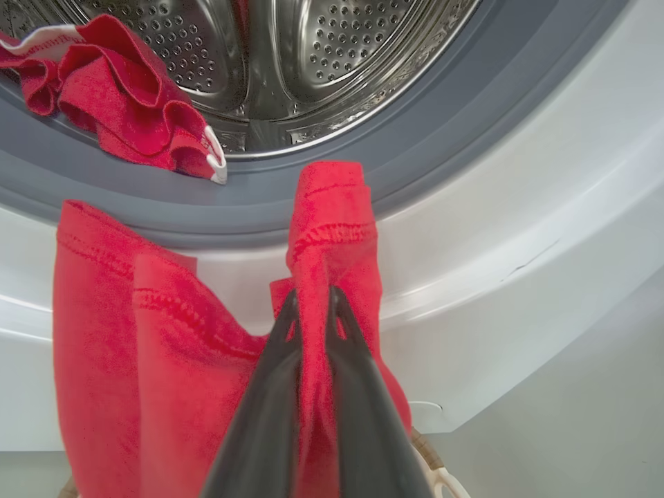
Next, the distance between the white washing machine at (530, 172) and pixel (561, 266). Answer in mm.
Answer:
66 mm
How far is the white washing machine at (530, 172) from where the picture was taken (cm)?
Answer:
18 cm
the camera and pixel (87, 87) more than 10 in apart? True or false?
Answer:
false
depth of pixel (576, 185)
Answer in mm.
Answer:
176 mm
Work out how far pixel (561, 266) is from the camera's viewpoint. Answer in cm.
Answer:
20 cm
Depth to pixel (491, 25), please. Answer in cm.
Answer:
15 cm
